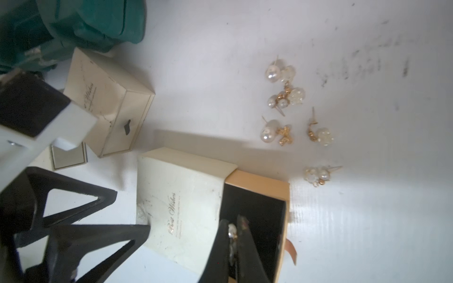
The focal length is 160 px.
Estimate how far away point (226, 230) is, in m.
0.084
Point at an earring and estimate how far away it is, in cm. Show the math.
Position in the image: (316, 176)
Edges: (322, 167), (323, 184)
Span in the image = sqrt((323 - 322)**2 + (184 - 167)**2) = 17 px
Physical span ~ 1.4 cm
Distance from the camera = focal length * physical span / span in the image = 160 * 1.4 / 17 = 13.2 cm
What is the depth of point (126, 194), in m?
0.212
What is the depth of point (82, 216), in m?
0.191
